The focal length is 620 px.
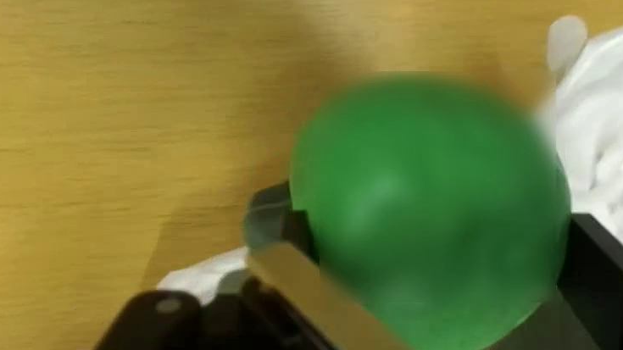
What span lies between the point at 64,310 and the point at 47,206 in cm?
5.1

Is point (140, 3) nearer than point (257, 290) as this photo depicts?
No

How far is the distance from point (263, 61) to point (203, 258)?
0.100 m

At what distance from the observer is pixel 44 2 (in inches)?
11.10

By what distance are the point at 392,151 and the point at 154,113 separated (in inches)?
7.07

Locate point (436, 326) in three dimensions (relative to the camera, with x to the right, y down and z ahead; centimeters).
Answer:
(2.9, 3.5, 14.3)

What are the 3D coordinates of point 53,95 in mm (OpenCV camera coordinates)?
(-119, -37, 288)

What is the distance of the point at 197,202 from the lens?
0.994ft

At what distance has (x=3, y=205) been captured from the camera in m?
0.293

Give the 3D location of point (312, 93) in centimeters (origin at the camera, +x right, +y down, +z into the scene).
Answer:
(0.0, -4.0, 30.2)

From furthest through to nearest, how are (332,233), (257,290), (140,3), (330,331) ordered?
(140,3) → (332,233) → (257,290) → (330,331)

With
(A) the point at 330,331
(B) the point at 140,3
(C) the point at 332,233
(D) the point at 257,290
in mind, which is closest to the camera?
(A) the point at 330,331

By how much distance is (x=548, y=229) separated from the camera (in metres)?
0.148

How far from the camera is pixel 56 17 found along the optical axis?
0.930 ft

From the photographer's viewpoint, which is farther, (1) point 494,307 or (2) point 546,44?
(2) point 546,44

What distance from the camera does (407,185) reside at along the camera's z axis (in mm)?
139

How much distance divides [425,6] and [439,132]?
176 mm

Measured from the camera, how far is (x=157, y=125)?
29.6cm

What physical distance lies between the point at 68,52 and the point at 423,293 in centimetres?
21.7

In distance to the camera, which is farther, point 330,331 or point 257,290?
point 257,290

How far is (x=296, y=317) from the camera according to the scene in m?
0.107

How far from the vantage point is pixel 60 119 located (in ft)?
0.952

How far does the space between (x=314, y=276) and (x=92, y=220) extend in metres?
0.211
